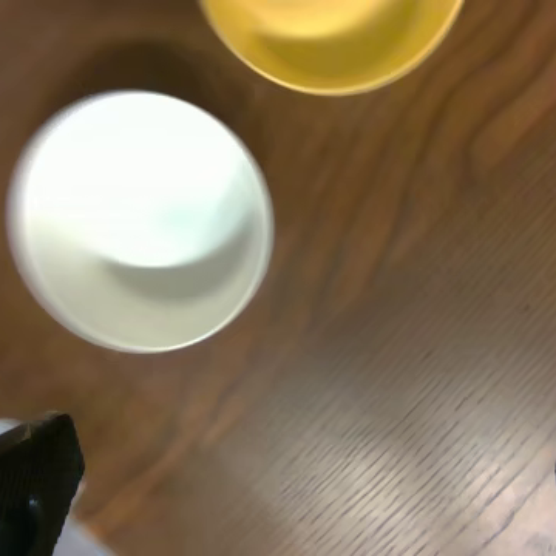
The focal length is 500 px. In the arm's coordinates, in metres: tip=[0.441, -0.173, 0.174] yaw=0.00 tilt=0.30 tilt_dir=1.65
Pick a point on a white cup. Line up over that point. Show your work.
White cup: pixel (139, 206)
Where the gripper would land: (321, 295)
Error right in the picture ≈ -0.098 m
Error up in the picture ≈ 0.049 m
Picture right, in the arm's axes = (cos(yaw), sin(yaw)) = (cos(0.00), sin(0.00)) = (1.000, 0.000)
Picture up, in the arm's axes = (-sin(yaw), cos(yaw)) = (0.000, 1.000)
Move = error right × picture right + error up × picture up = -0.098 × (1.000, 0.000) + 0.049 × (0.000, 1.000) = (-0.098, 0.049) m
Target = tip + move = (0.441, -0.173) + (-0.098, 0.049) = (0.343, -0.124) m
Distance to move = √((-0.098)² + 0.049²) = 0.110 m
Lined up before the move (within 0.02 m)? 0.110 ≥ 0.02, so no
